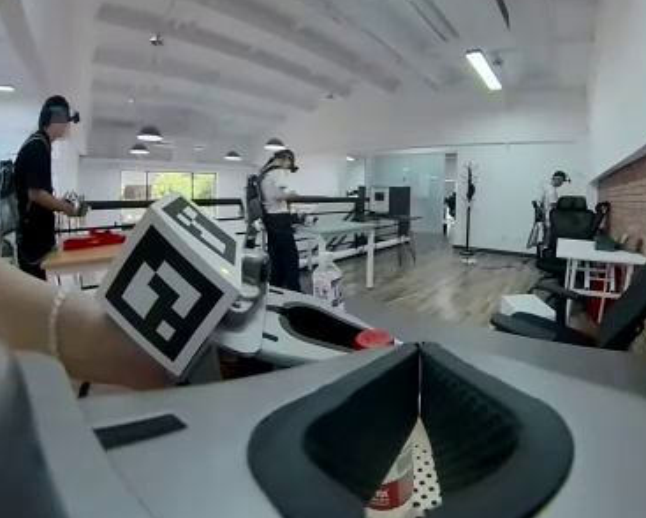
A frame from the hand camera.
Between the spot at pixel (455, 235) and the spot at pixel (620, 108), how far is it (m)?
About 3.85 meters
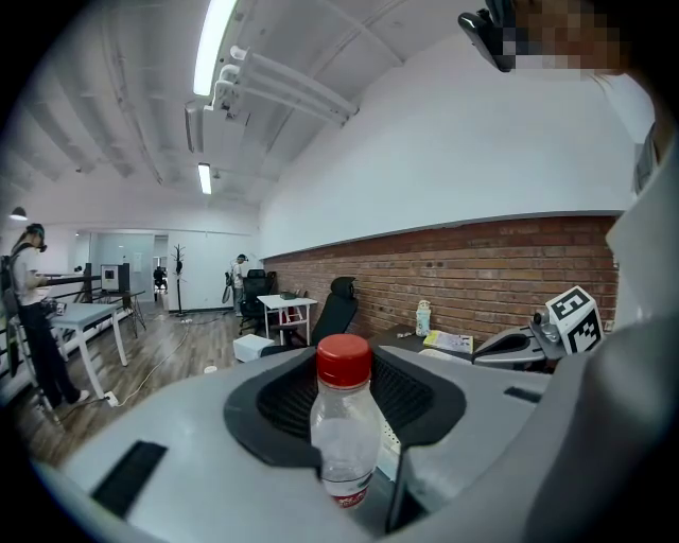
Between the spot at pixel (293, 231) and the spot at pixel (262, 156), how far is it (m)?
About 1.69 meters
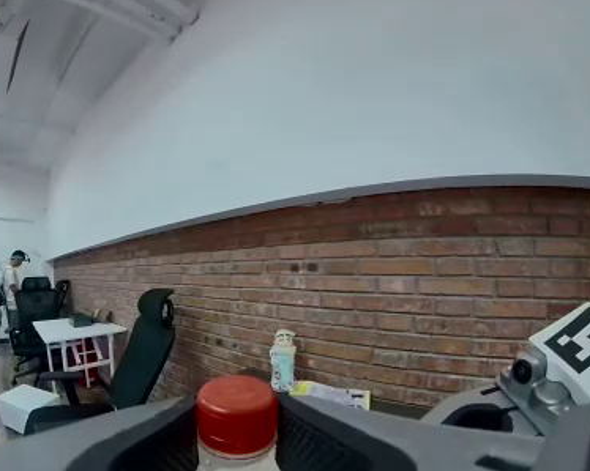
Between the spot at pixel (365, 407) and the spot at pixel (123, 180), how far is it (m)?
About 1.84 meters
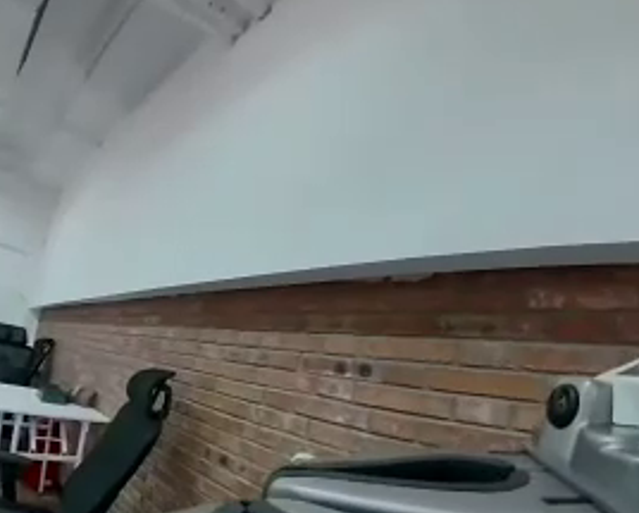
Between the spot at pixel (22, 294) and the spot at pixel (330, 308), how far is it (m)?
About 4.54 meters
